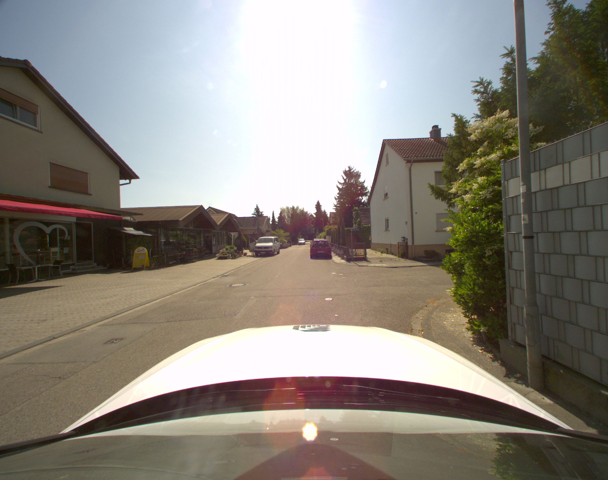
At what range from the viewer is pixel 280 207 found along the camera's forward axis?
226 feet

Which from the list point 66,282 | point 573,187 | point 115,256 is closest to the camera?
point 573,187

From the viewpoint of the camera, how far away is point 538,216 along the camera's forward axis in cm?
227

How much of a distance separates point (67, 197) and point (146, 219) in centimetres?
526

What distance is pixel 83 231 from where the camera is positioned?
43.8 ft

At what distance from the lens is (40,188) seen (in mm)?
10939

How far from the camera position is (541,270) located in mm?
2242

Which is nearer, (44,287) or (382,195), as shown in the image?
(44,287)

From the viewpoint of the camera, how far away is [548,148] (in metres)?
2.13

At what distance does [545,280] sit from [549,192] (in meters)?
0.84

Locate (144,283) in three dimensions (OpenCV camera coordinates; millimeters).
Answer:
(-6843, 1847, 9486)

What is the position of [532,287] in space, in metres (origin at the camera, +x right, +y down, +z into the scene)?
(2.30, 0.50, 2.34)

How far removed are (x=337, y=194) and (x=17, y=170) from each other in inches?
2118

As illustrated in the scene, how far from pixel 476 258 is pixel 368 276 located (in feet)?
19.6

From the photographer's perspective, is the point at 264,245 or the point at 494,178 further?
the point at 264,245

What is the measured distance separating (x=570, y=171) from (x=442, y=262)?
2231 millimetres

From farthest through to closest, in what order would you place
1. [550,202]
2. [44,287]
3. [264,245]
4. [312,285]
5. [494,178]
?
[264,245] > [44,287] > [312,285] > [494,178] > [550,202]

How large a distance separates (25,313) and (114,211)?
10.1 metres

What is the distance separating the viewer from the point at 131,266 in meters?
13.3

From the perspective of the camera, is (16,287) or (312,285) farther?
(16,287)

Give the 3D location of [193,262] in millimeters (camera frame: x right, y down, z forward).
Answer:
(-8978, 1851, 17801)

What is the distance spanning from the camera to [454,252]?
13.1 feet

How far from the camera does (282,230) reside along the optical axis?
199ft
